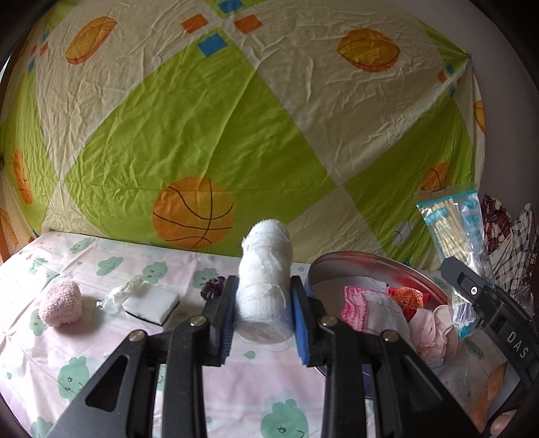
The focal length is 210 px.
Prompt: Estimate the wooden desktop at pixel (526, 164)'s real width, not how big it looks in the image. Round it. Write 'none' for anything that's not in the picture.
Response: none

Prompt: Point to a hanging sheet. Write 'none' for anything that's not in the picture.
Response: (208, 111)

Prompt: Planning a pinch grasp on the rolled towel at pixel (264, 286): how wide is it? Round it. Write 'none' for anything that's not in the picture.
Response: 3 cm

